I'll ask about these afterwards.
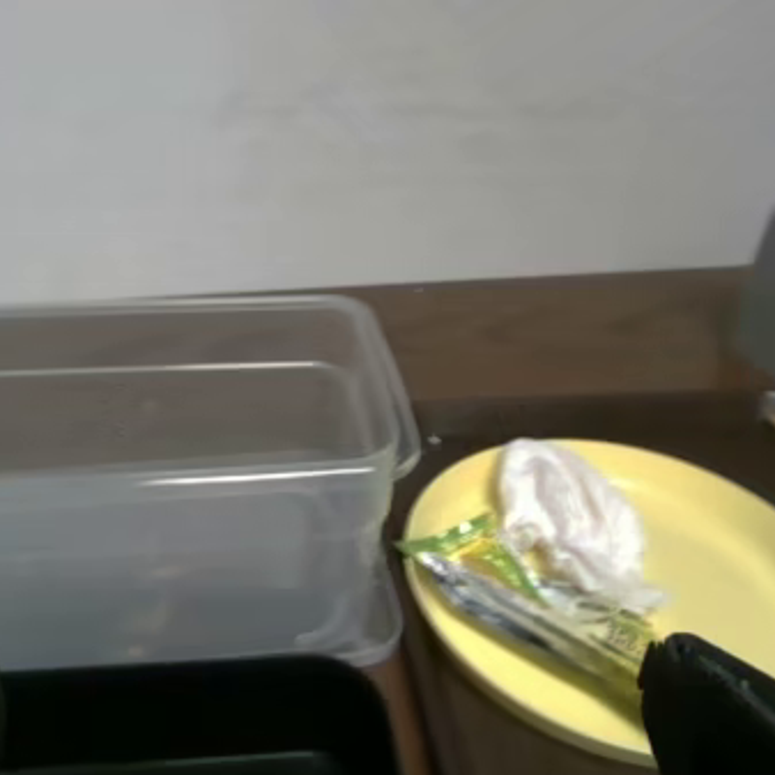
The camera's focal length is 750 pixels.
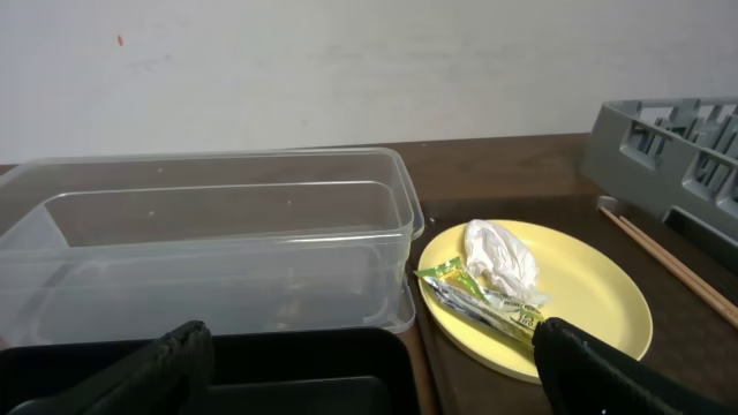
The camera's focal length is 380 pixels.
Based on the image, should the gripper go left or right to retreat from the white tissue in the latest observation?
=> Left
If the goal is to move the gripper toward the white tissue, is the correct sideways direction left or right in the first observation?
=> Right
